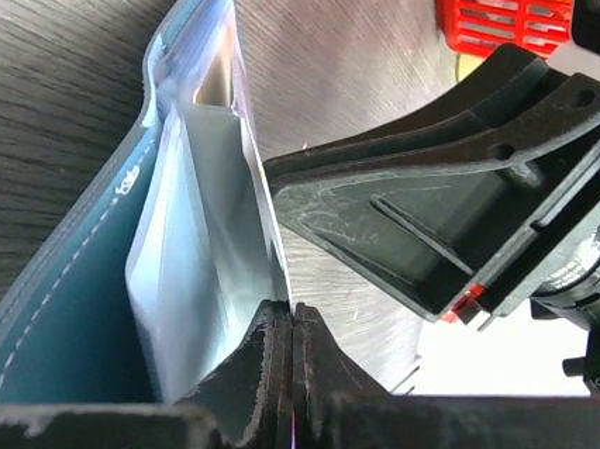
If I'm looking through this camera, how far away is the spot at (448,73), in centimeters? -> Roughly 53.2 centimeters.
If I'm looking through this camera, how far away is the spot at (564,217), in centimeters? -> Roughly 19.9 centimeters.
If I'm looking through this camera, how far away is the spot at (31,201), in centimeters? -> Roughly 13.0 centimeters.
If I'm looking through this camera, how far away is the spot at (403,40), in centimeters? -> Roughly 37.2 centimeters.
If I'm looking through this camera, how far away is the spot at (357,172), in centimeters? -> Roughly 18.1 centimeters.
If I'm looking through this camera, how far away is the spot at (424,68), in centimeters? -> Roughly 44.1 centimeters.
